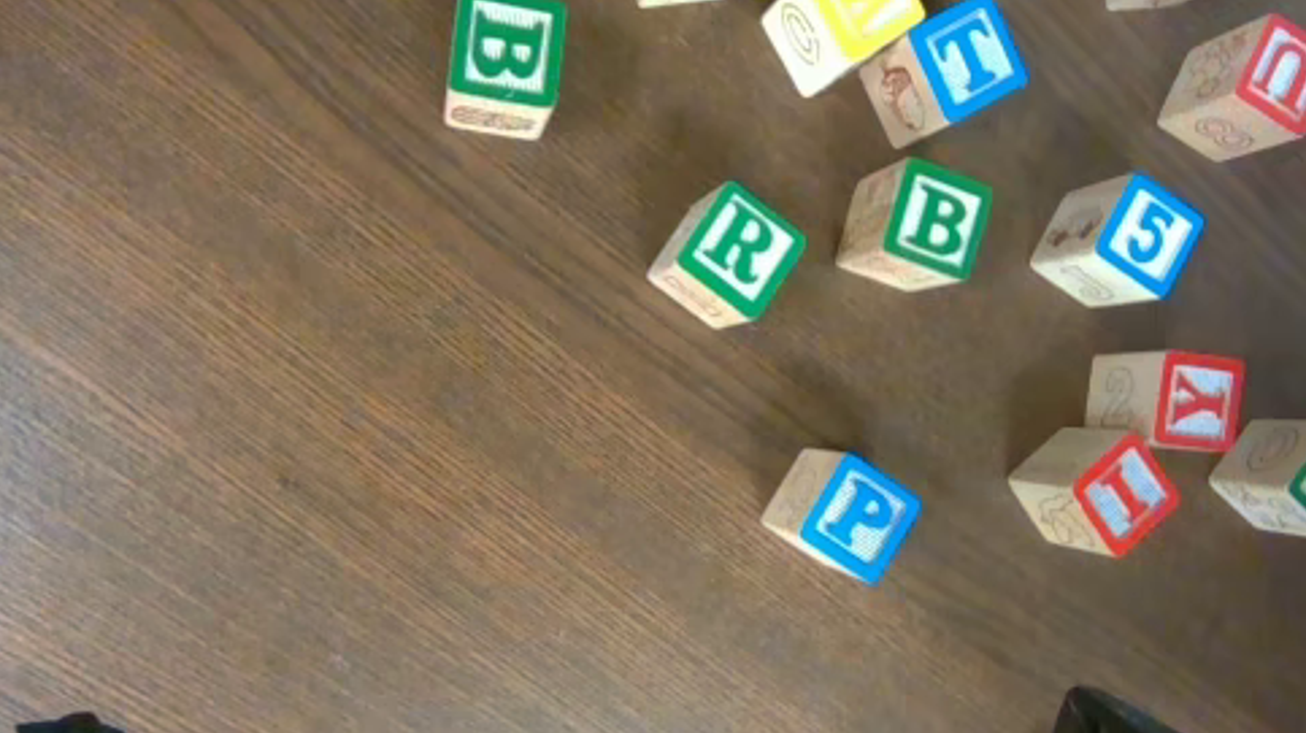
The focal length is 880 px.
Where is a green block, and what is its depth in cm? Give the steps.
Location: (742, 252)
Edge pixels: (701, 220), (782, 279)
Apparent size = sqrt((782 - 701)^2 + (279 - 220)^2) = 100 px
Physical size: about 2.9 cm
Depth = focal length * physical size / apparent size = 880 * 2.9 / 100 = 25.5 cm
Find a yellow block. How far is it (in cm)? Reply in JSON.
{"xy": [850, 9], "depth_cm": 25.6}
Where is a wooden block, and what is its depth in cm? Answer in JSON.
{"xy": [1247, 96], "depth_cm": 27.8}
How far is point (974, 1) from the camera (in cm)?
26.1
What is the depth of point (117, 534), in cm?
26.2
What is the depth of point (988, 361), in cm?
30.3
